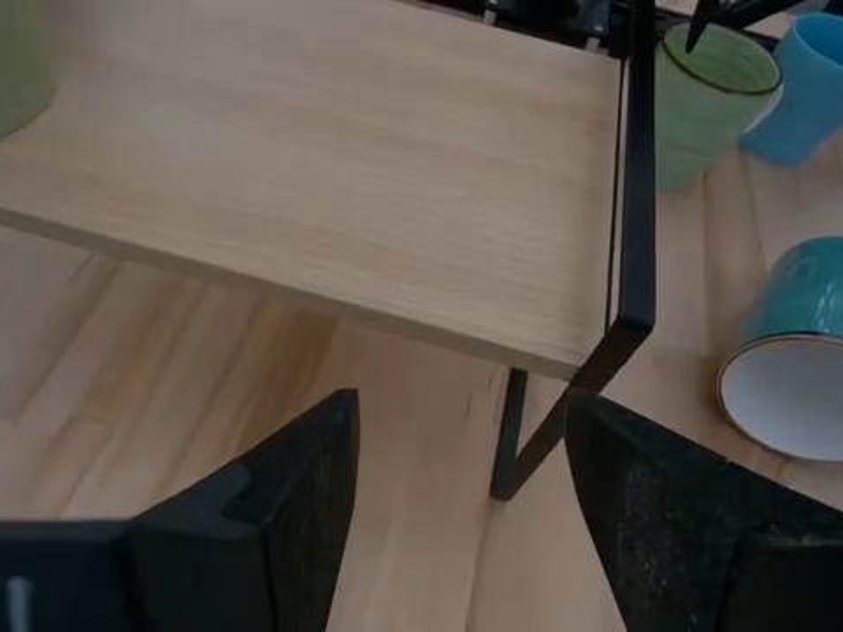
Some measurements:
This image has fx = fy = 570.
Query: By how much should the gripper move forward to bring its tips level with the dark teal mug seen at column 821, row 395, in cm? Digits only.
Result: 19.1
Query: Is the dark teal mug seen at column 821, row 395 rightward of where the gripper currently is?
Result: Yes
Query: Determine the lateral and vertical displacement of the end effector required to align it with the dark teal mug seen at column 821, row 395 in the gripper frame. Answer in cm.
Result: 21.7 right, 9.4 down
